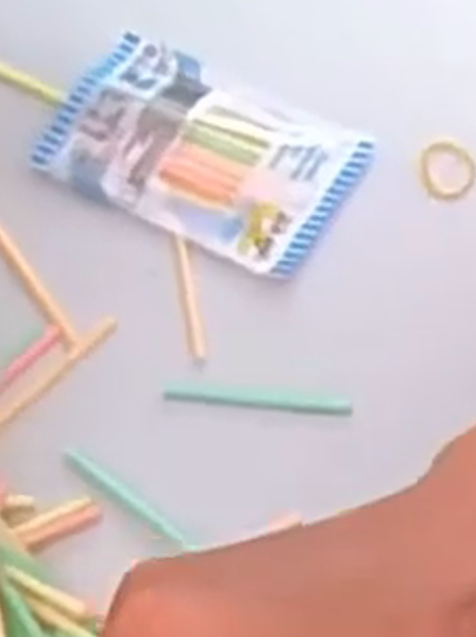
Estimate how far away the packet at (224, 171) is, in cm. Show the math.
Edges: (68, 93), (333, 219)
Physical size ≈ 10.2 cm
Size in pixels = √((333 − 68)² + (219 − 93)²) = 293 px
Focal length ≈ 1360 px
Distance from the camera = focal length × physical size ÷ size in pixels = 1360 × 10.2 ÷ 293 = 47.3 cm
